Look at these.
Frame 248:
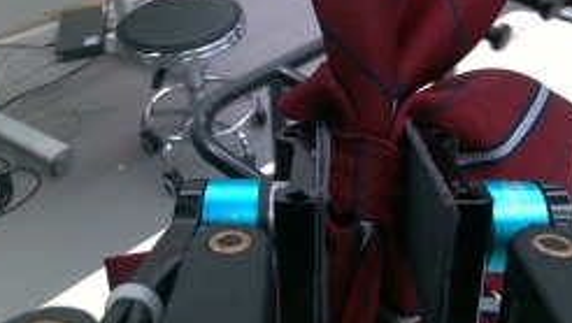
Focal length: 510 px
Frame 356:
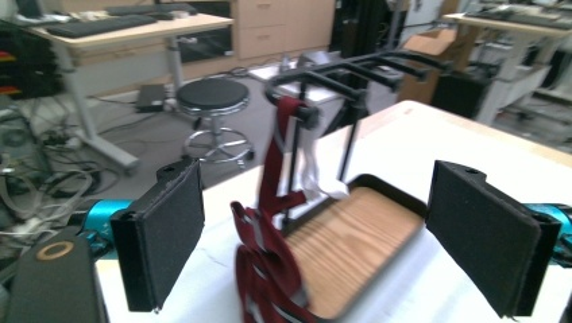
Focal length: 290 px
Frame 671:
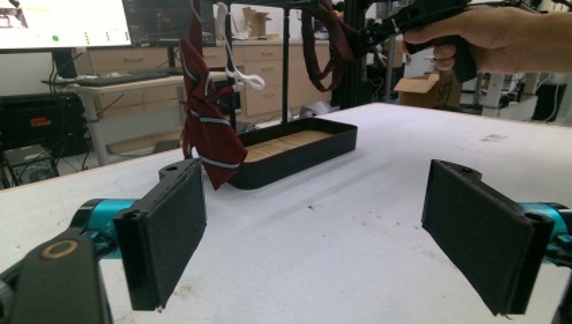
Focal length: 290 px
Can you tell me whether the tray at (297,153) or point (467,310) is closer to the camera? point (467,310)
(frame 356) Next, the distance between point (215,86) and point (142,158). 2.0 ft
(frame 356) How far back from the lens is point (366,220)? 1.1 ft
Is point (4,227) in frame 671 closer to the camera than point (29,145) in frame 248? yes
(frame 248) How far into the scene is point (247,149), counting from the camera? 4.9 ft
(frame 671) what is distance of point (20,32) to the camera 4.0 ft
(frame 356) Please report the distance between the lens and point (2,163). 3.7 ft
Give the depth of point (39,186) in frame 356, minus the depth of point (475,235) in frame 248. 3.9 ft
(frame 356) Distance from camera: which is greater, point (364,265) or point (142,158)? point (142,158)
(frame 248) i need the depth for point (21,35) 7.4 ft
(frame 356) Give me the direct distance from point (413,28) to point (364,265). 13.7 ft
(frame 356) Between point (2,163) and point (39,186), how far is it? 0.6 ft
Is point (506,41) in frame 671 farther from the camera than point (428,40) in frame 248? yes
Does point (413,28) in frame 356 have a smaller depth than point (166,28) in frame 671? no
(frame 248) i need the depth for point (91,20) 7.3 ft
